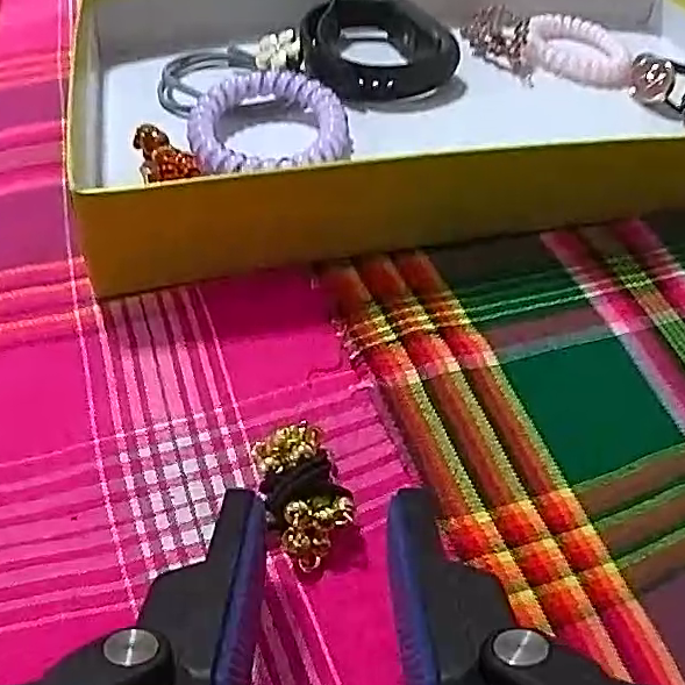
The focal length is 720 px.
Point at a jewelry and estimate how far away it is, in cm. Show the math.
Position in the image: (279, 86)
Opposite edges: (188, 127), (345, 111)
Size in the image = sqrt((345 - 188)**2 + (127 - 111)**2) = 158 px
Physical size ~ 5.1 cm
Depth = focal length * physical size / size in the image = 720 * 5.1 / 158 = 23.2 cm
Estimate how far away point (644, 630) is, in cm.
12.7
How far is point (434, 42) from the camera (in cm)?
25.4
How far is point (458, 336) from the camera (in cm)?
17.9
